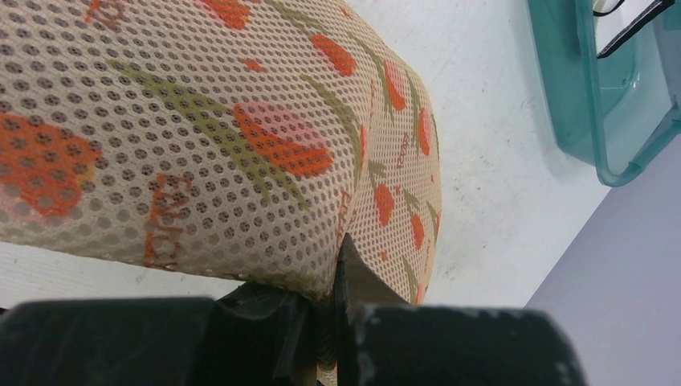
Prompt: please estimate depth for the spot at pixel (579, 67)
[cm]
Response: 37.4 centimeters

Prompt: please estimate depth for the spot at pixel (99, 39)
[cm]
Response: 7.7 centimeters

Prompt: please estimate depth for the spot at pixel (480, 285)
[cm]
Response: 55.5 centimeters

